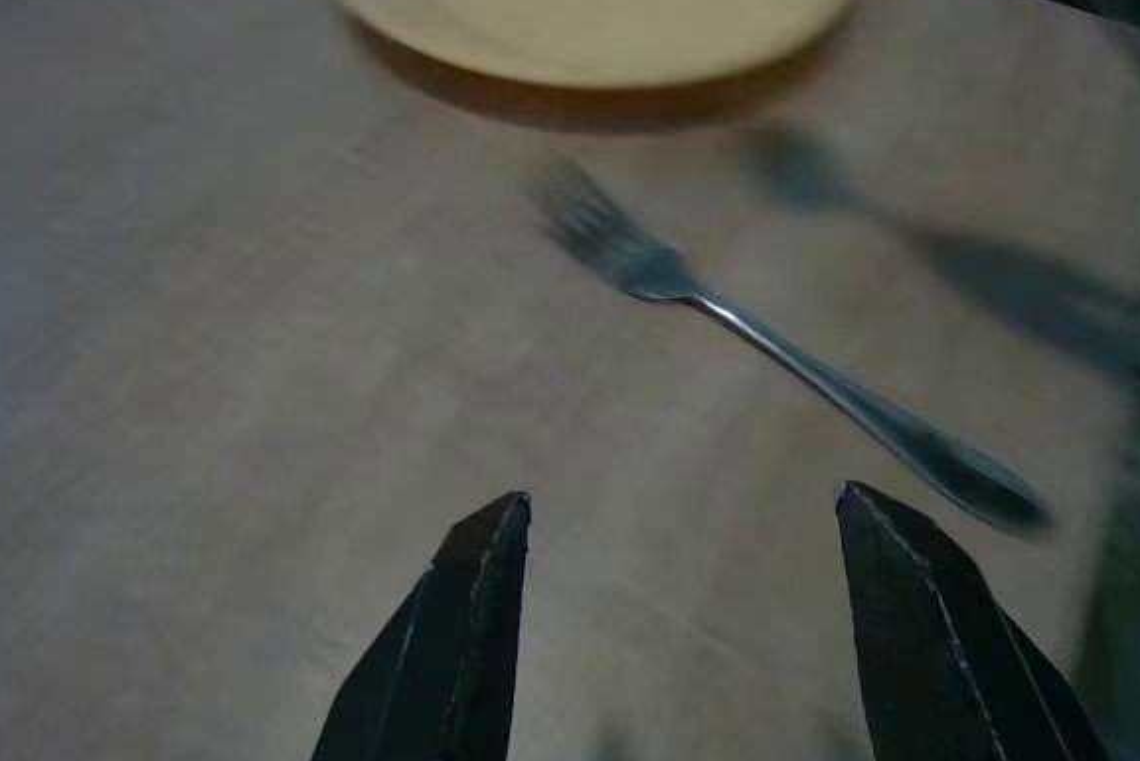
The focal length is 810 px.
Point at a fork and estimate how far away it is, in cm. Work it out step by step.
Pixel: (587, 224)
Endpoints: (537, 184), (1031, 533)
Span in the image = sqrt((1031 - 537)^2 + (533 - 184)^2) = 605 px
True span: about 16.9 cm
Distance = focal length * true span / span in the image = 810 * 16.9 / 605 = 22.6 cm
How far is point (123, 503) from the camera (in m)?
0.186
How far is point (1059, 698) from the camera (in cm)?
7.1
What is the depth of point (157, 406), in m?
0.200
